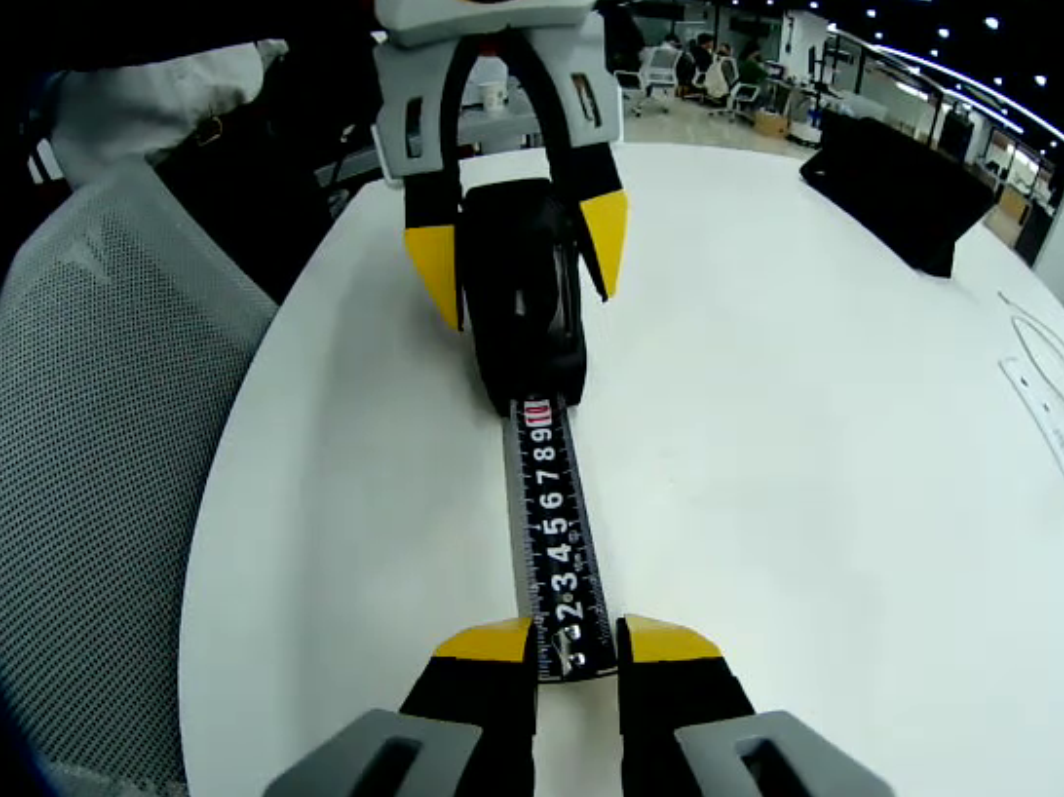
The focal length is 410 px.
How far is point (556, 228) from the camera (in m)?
0.139
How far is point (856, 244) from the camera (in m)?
0.295
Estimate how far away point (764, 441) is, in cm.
17.1
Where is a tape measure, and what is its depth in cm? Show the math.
Location: (560, 560)
Edges: (522, 543), (592, 534)
Span in pixels = sqrt((592 - 522)^2 + (543 - 534)^2) = 71 px
Actual span: about 2.4 cm
Depth = focal length * actual span / span in pixels = 410 * 2.4 / 71 = 13.9 cm
